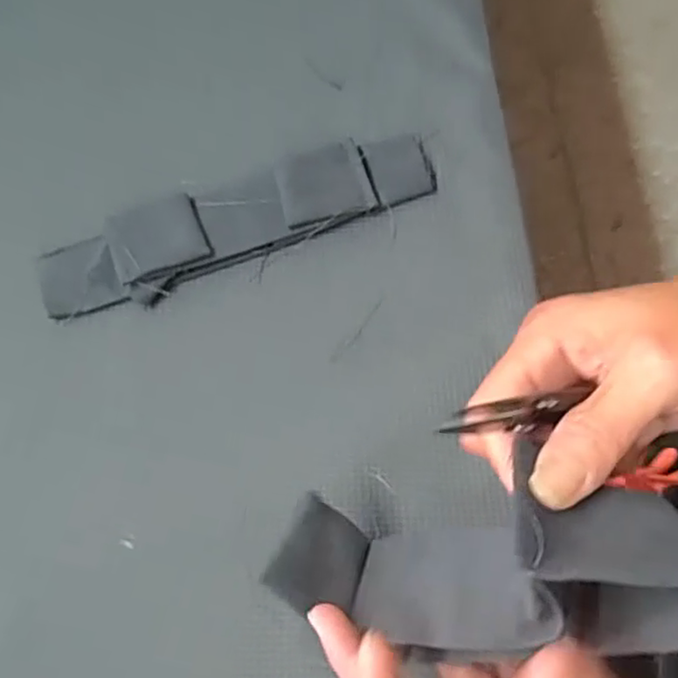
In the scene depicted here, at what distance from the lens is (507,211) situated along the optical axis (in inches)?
14.80

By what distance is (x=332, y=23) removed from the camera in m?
0.428

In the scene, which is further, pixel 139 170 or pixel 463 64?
pixel 139 170

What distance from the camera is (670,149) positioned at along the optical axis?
1333mm

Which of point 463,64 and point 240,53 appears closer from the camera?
point 463,64

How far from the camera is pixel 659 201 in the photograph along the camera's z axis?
129.8cm

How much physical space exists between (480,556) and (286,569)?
75 millimetres

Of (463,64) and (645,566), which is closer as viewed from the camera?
(645,566)

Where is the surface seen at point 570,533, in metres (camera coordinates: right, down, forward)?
(0.067, 0.056, 0.191)

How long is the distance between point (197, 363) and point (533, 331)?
0.220 m

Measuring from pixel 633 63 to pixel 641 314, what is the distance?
4.700 feet

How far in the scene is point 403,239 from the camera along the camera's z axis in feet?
1.238

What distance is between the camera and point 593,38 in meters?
1.418

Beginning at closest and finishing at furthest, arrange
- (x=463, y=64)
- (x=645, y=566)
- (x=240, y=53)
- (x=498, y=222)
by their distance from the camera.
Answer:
1. (x=645, y=566)
2. (x=498, y=222)
3. (x=463, y=64)
4. (x=240, y=53)

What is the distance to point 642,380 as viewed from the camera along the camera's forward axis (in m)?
0.193

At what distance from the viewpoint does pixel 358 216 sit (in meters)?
0.379

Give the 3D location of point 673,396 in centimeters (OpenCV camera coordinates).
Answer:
(9.7, 1.7, 19.1)

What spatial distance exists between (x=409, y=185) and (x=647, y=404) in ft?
0.739

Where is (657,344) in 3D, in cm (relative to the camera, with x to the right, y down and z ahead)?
(9.3, 0.2, 19.4)

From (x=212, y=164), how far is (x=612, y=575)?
0.586m

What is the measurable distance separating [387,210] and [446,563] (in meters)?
0.205

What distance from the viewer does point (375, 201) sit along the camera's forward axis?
0.378 meters

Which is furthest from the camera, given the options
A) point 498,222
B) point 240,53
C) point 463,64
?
point 240,53
